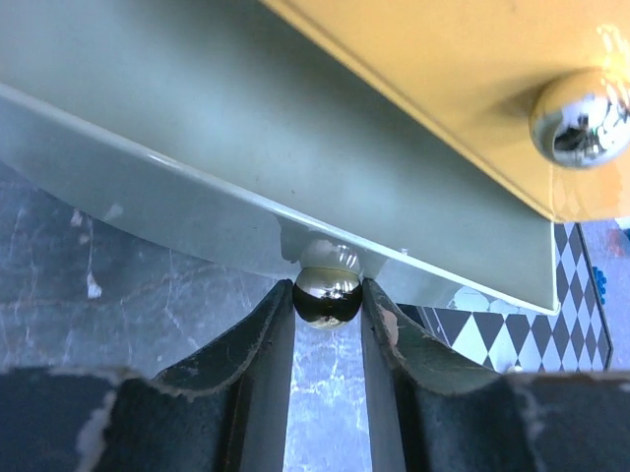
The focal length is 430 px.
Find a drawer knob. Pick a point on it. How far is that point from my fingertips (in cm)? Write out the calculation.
Where the fingertips would meet: pixel (326, 290), depth ≈ 14.9 cm
Drawer knob: pixel (585, 112), depth ≈ 9.1 cm
Forward = object depth − fingertip depth = 9.1 − 14.9 = -5.8 cm
Right of the fingertips ≈ 5.7 cm
Down from the fingertips ≈ -4.6 cm
Total distance = √(forward² + right² + down²) = √((-5.8)² + 5.7² + (-4.6)²) = 9.3 cm
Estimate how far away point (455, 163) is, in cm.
21.4
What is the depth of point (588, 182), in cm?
14.9
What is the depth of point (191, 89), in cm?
15.2
